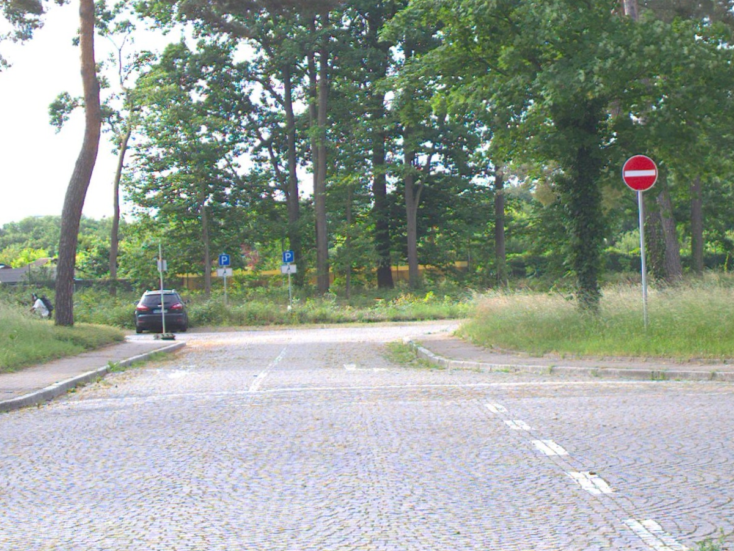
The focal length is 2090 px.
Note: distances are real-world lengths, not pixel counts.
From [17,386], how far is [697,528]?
2080cm

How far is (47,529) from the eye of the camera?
13.0 metres

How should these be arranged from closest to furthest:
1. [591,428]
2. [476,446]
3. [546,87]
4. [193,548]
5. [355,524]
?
[193,548] → [355,524] → [476,446] → [591,428] → [546,87]

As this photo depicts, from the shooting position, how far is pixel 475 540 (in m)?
11.8

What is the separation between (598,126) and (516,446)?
22.2 meters

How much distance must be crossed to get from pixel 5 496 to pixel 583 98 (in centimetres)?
2259

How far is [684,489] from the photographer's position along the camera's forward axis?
1434cm

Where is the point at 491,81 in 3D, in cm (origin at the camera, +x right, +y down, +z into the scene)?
(243, -375, 4080)

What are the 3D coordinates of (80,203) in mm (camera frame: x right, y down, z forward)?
(-7635, -1904, 55737)

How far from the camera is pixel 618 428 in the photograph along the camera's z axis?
786 inches

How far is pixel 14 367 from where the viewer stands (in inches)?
1439

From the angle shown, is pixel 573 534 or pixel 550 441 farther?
pixel 550 441

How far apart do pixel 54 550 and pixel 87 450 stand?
713 cm

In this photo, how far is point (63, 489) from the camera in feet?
50.4

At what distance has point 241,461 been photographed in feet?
56.8

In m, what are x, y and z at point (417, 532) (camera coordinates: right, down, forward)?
(0.29, 1.50, 12.26)

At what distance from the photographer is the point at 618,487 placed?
48.0ft

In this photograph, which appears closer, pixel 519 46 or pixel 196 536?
pixel 196 536

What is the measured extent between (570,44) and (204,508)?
75.7 feet

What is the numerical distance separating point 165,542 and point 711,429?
8.55 meters

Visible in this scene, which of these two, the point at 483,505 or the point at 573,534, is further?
the point at 483,505

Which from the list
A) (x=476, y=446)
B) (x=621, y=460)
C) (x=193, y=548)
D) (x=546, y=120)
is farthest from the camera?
(x=546, y=120)

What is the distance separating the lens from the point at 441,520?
13.0 metres
